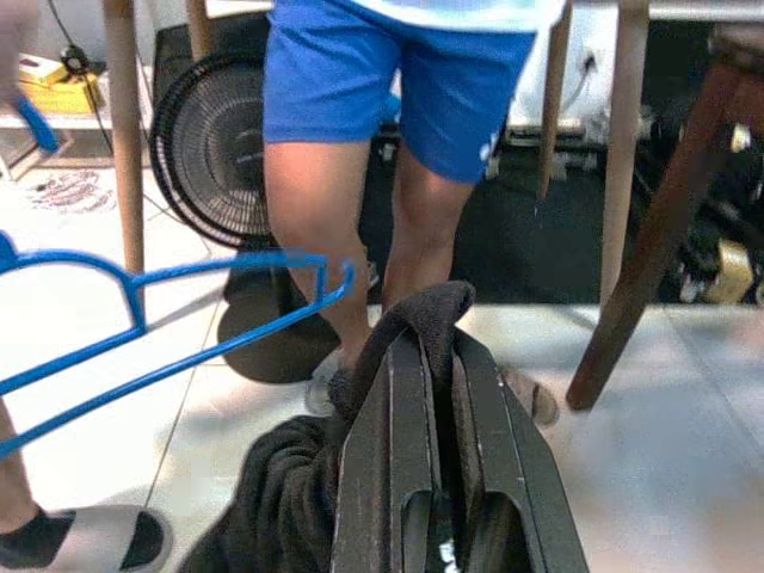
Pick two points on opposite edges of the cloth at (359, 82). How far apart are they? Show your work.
Actual size ≈ 29.5 cm
Edges: (266, 66), (508, 109)
Size in pixels = √((508 − 266)² + (109 − 66)²) = 246 px
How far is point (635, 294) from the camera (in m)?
0.740
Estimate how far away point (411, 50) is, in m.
0.573
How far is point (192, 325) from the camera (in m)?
1.092
